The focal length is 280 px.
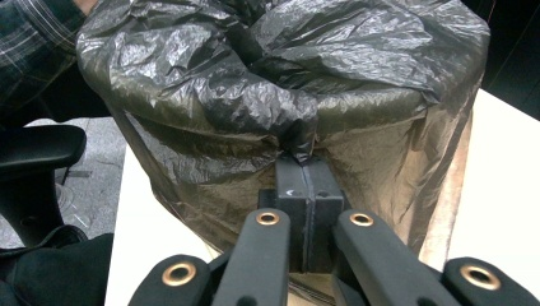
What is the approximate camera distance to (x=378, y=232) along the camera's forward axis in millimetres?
65

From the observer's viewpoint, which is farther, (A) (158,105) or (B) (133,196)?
(B) (133,196)

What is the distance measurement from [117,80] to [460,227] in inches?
12.87

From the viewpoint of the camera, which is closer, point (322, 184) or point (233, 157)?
point (322, 184)

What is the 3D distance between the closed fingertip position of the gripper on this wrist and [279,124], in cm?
2.8

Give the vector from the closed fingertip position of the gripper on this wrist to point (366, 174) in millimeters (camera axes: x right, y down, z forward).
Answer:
(34, 3, 9)

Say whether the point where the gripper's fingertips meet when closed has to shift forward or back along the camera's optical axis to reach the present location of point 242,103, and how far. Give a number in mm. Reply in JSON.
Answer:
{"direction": "back", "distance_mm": 24}

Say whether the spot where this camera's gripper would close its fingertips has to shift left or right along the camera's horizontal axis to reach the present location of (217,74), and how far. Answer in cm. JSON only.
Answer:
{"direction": "left", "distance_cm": 2.7}

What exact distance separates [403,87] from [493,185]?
0.324 metres

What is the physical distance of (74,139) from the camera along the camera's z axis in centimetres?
39.5

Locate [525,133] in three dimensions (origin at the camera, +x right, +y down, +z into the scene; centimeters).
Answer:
(37.1, -2.8, 39.9)

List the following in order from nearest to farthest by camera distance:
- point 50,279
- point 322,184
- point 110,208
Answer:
point 322,184 < point 50,279 < point 110,208

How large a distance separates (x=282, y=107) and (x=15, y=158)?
0.427 metres

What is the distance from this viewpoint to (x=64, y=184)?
1203 mm

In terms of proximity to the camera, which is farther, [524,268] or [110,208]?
[110,208]

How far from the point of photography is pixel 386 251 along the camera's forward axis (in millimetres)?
59

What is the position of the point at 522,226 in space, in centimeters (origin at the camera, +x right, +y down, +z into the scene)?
(26.0, 7.5, 28.3)

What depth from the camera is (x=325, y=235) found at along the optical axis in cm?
8.0

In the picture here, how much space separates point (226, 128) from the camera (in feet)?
0.293

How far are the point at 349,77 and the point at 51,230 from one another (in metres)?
0.564

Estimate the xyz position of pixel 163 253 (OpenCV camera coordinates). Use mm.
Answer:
(-100, 95, 262)

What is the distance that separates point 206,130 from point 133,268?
221 mm

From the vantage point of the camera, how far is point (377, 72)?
0.319ft

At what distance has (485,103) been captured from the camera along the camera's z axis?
457 mm

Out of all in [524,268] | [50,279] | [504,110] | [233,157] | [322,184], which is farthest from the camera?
[504,110]

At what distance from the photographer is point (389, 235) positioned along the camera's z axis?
2.53 inches

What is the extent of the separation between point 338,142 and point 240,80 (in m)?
0.041
